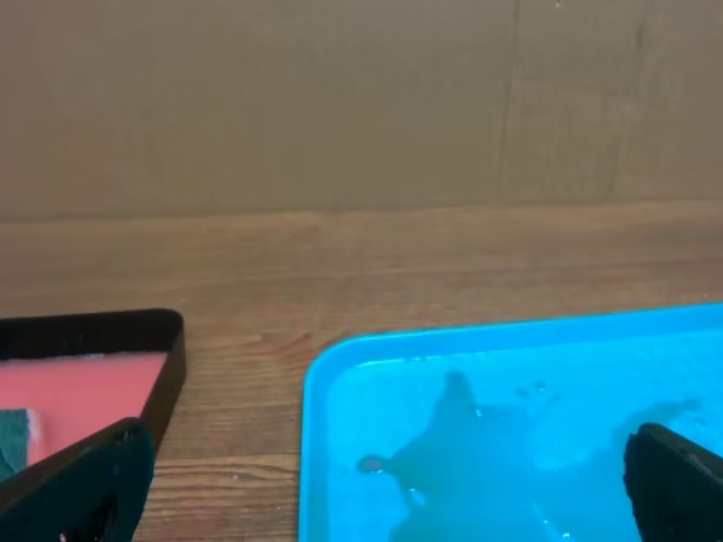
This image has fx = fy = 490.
What is the depth value of point (192, 318)?
a. 60.8 in
b. 16.9 in
c. 8.9 in
d. 32.1 in
Answer: b
From where this photo was taken, how far away is point (91, 502)?
a. 2.1 in
b. 3.1 in
Answer: b
Distance between point (550, 163) and point (201, 176) please
a. 36.4 in
b. 16.9 in
c. 7.9 in
d. 78.4 in
Answer: b
Give the depth of point (550, 163) relative to the camera.
a. 38.4 in
b. 23.3 in
Answer: b
